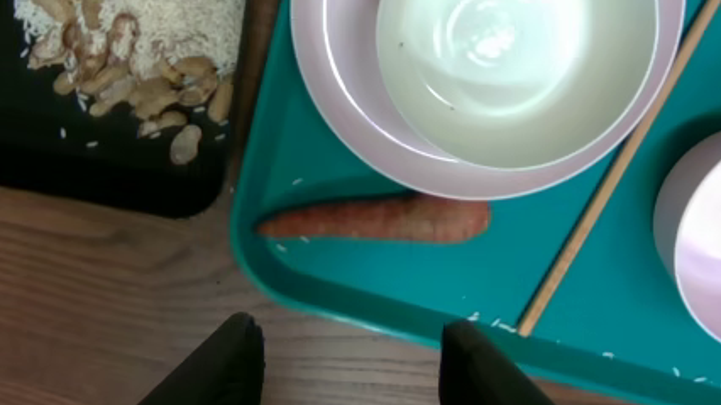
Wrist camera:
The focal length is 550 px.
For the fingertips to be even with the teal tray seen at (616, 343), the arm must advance 17 centimeters.
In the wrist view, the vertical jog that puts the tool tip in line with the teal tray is 17 centimeters down.
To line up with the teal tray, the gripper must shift right.
